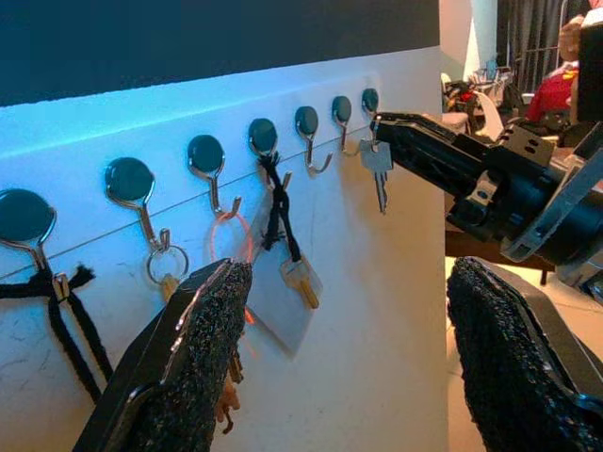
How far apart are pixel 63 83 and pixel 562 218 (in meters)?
0.234

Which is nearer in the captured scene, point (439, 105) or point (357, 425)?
point (357, 425)

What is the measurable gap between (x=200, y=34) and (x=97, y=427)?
0.568 feet

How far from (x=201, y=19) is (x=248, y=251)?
0.119 meters

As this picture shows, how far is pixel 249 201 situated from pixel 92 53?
9.9 cm

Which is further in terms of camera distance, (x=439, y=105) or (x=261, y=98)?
(x=439, y=105)

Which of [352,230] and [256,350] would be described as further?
[352,230]

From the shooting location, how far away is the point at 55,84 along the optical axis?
0.138 meters

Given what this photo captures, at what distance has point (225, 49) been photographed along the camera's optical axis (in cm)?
19.3

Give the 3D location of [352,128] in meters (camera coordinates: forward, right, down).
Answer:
(0.283, 0.040, -0.069)

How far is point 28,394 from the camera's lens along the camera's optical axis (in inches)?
5.40

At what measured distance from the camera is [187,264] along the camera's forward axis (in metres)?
0.185

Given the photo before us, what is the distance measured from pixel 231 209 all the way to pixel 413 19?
256mm

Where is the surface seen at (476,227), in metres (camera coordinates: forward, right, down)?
(0.215, 0.101, 0.004)

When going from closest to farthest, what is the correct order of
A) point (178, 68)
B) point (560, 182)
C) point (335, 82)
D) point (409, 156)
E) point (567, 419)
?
point (567, 419) < point (178, 68) < point (560, 182) < point (409, 156) < point (335, 82)

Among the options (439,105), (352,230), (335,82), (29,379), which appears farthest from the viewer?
(439,105)

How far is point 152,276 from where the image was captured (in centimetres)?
17.0

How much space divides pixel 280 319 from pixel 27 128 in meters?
0.162

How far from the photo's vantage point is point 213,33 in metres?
0.187

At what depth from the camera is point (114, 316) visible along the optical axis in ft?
0.518

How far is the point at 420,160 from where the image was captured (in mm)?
236

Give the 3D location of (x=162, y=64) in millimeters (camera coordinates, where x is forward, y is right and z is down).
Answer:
(168, -60, -69)

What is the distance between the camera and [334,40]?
25.8cm
